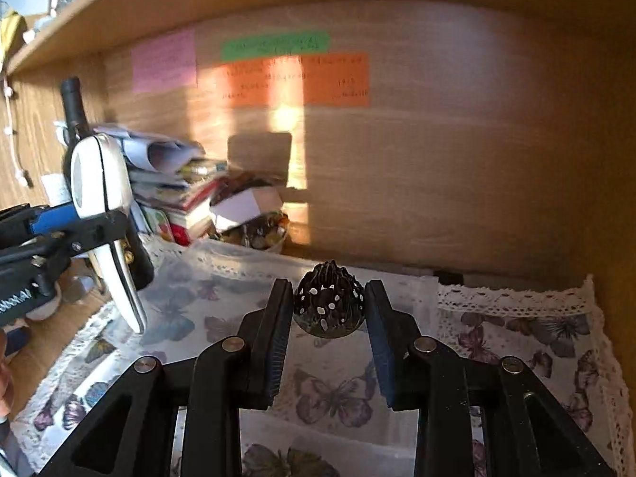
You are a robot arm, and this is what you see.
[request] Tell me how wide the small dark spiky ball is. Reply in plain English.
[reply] Approximately 30 millimetres.
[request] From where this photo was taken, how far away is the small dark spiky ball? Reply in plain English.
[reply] The camera is 110 millimetres from the small dark spiky ball.
